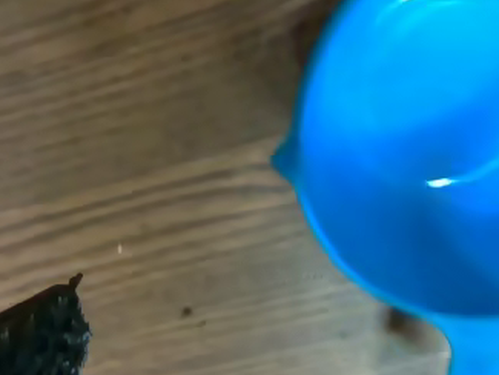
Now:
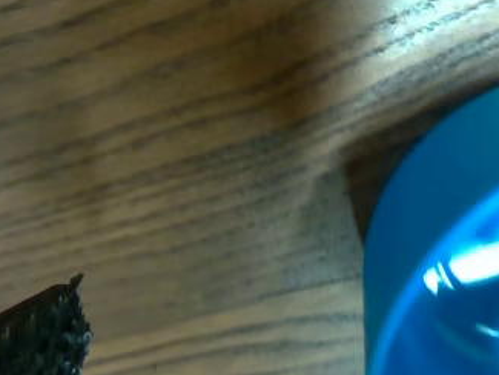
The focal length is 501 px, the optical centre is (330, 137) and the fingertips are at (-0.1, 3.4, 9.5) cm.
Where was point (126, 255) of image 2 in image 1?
[120, 108]
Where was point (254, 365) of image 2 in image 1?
[224, 207]
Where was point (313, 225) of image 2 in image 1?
[268, 82]
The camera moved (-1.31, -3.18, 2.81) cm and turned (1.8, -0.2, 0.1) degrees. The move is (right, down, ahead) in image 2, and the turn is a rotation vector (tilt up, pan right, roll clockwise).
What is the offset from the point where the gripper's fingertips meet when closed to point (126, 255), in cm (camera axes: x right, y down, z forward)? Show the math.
Match in image 1: (120, 108)
Lens distortion: small
With the camera's turn undone = (120, 108) rotated by (-1.8, 0.2, -0.1) degrees = (122, 124)
Shift in y = 124 - 255 = -131 px
Pixels from centre = 124 - 137 = -13 px
Depth = (focal length * move down - pixels from centre * move ahead) / shift = (501 * (-3.18) - (-13) * 2.81) / (-131) = (-1593.18 - (-36.53)) / (-131) = -1556.65 / (-131) = 11.9 cm
Right of the camera = (x - centre x) * depth / focal length = (126 - 330) * 11.9 / 501 = -4.8 cm
Down from the camera = (y - centre y) * depth / focal length = (255 - 137) * 11.9 / 501 = 2.8 cm
Offset = (right, down, depth) - fingertips = (-4.8, 2.8, 11.9) - (-0.1, 3.4, 9.5) = (-4.7, -0.6, 2.4) cm
If I closed now, would that point be between the fingertips? no
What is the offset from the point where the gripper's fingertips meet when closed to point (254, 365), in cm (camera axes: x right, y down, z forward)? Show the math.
Match in image 1: (224, 207)
Lens distortion: small
With the camera's turn undone = (224, 207) rotated by (-1.8, 0.2, -0.1) degrees = (225, 223)
Shift in y = 223 - 365 = -142 px
Pixels from centre = 223 - 137 = 86 px
Depth = (focal length * move down - pixels from centre * move ahead) / shift = (501 * (-3.18) - 86 * 2.81) / (-142) = (-1593.18 - 241.66) / (-142) = -1834.84 / (-142) = 12.9 cm
Right of the camera = (x - centre x) * depth / focal length = (254 - 330) * 12.9 / 501 = -2.0 cm
Down from the camera = (y - centre y) * depth / focal length = (365 - 137) * 12.9 / 501 = 5.9 cm
Offset = (right, down, depth) - fingertips = (-2.0, 5.9, 12.9) - (-0.1, 3.4, 9.5) = (-1.9, 2.5, 3.4) cm
If I closed now, would that point be between the fingertips? no
